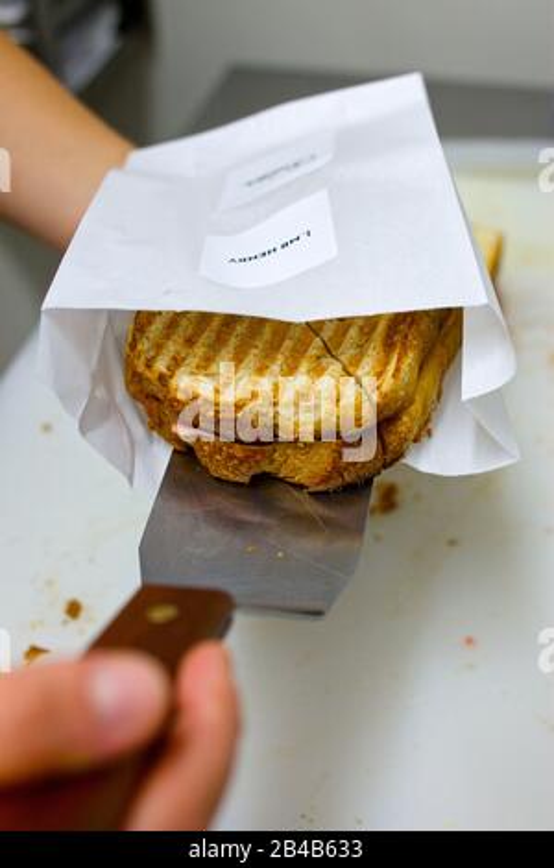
1. the white paper wrapper at (281,261) vs the wooden spatula handle at (168,621), which is further away
Tell me briefly.
The white paper wrapper.
2. Need the farther of the spot at (224,246) and the spot at (534,383) from the camera. Tell me briefly.
The spot at (534,383).
3. How much distance separates the camera from the metal spatula blade at (253,540)? Roughly is fine. Tell me briefly.
52 cm, roughly.
